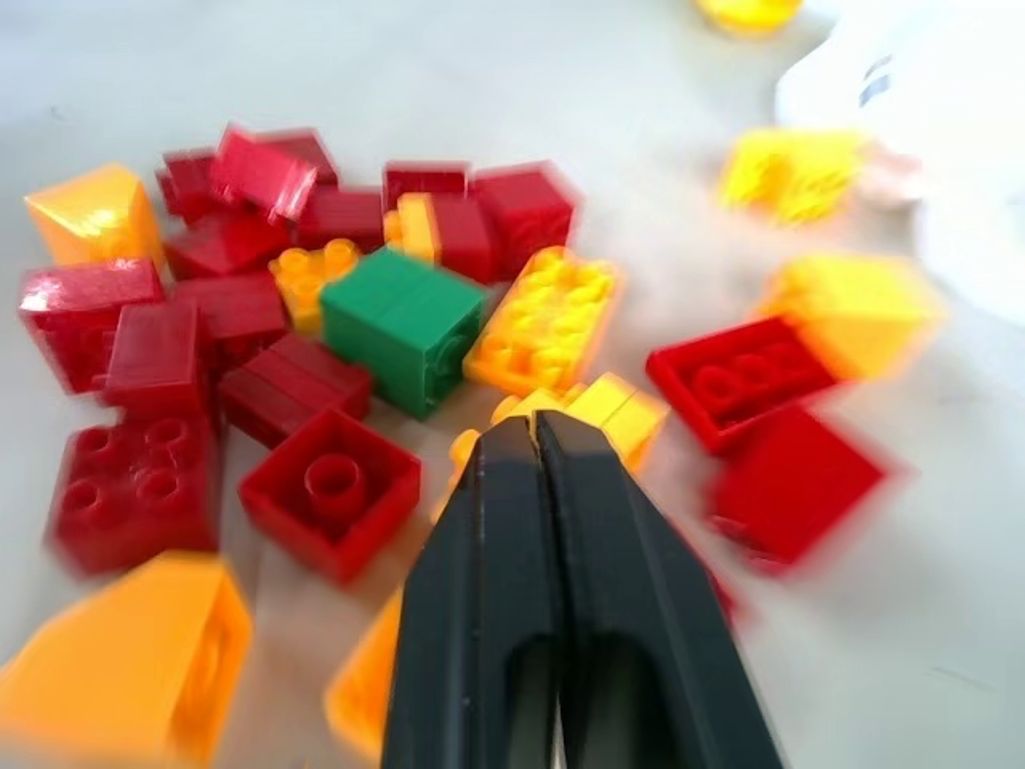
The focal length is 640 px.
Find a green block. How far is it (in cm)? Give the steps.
Pixel: (404, 327)
Endpoints: (320, 295), (464, 358)
Span in the image = sqrt((464 - 320)^2 + (358 - 295)^2) = 157 px
Physical span: about 4.2 cm
Depth = focal length * physical span / span in the image = 640 * 4.2 / 157 = 17.1 cm
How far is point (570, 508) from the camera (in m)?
0.069
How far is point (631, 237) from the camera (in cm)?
25.1
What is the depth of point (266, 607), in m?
0.142
